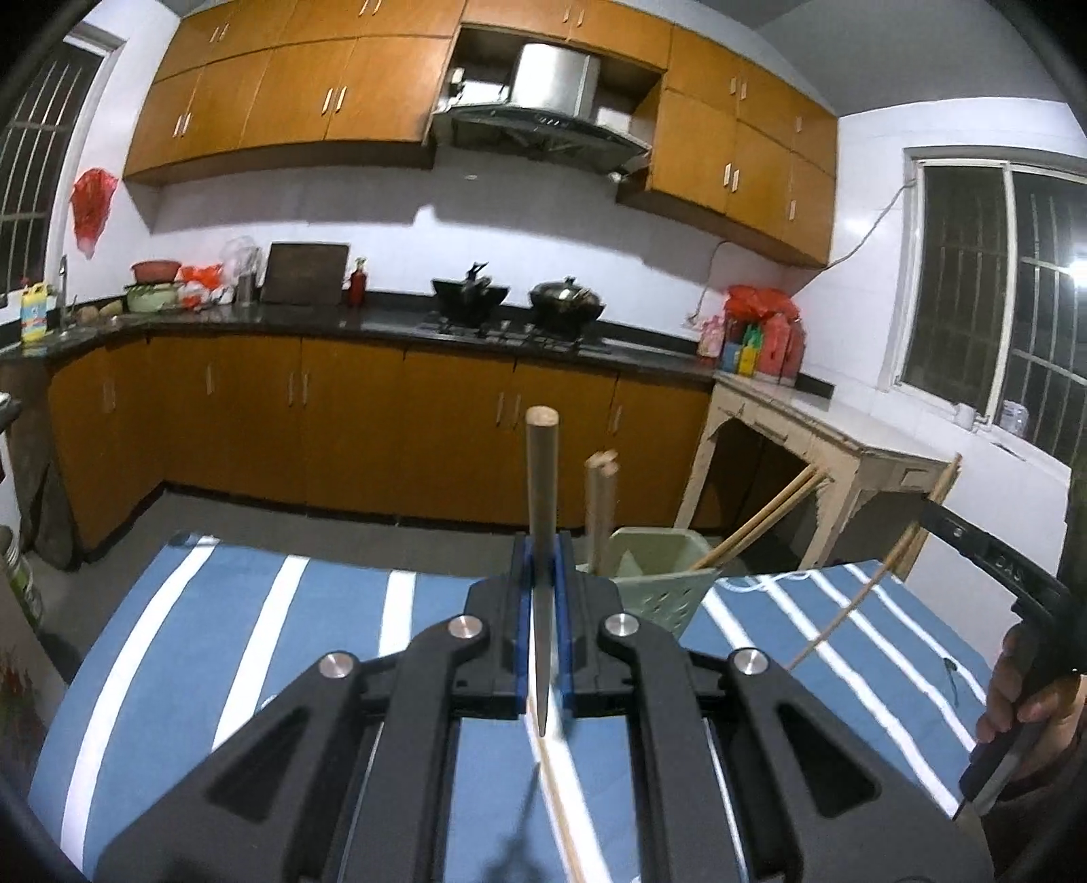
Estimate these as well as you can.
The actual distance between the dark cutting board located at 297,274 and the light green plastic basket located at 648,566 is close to 1.94 m.
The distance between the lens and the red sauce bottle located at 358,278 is 1.64 m.
